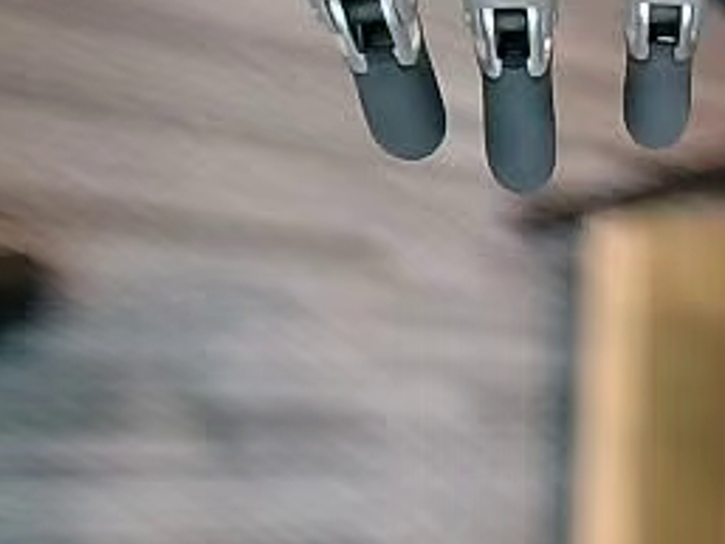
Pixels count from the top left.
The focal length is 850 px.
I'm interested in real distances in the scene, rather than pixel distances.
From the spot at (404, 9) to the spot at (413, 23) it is 5 millimetres.
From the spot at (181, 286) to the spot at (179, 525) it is 156 millimetres.
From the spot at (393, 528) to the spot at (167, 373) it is 195 millimetres.
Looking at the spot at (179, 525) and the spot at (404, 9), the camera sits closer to the spot at (404, 9).
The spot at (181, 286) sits 607 millimetres from the camera.
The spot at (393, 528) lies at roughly 644 millimetres from the camera.
